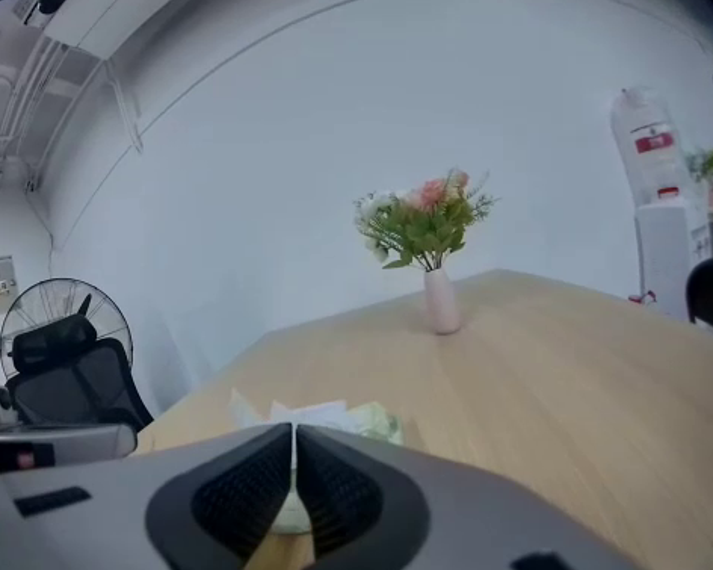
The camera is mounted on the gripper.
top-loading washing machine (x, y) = not in this picture
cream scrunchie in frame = no
